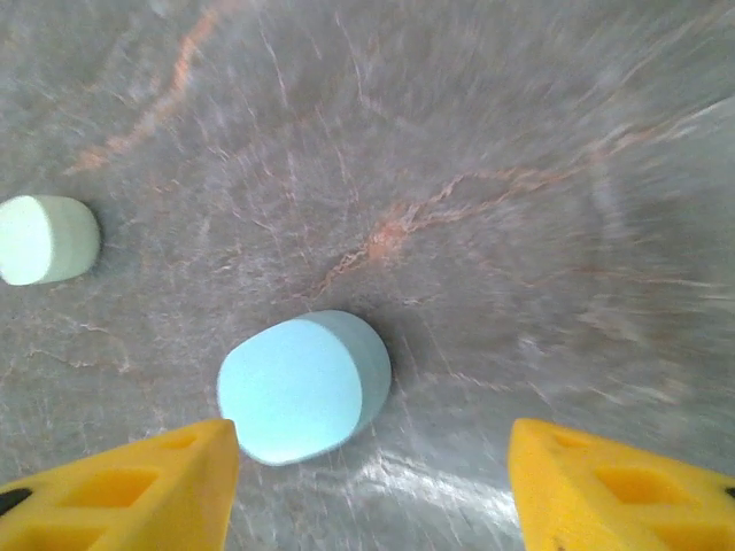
Operator: how far in front of the tool tip is the light blue case located at (303, 385), along the approach
(Unit: cm) Tell me briefly.
Robot: 3.4 cm along the approach axis.
Operator: Test item: indicate whether the light blue case located at (303, 385) is located left or right of the gripper. Tell me briefly.
Robot: Looks like left.
Operator: The gripper needs to line up with the pale green-white case located at (46, 239); what side-to-side move does that take, in cm? Tell me briefly.
Robot: 14.3 cm to the left, more or less.
Operator: Tell me the distance from the viewpoint to the pale green-white case located at (46, 239). (Unit: cm) Tell me briefly.
Robot: About 19.5 cm from the camera.
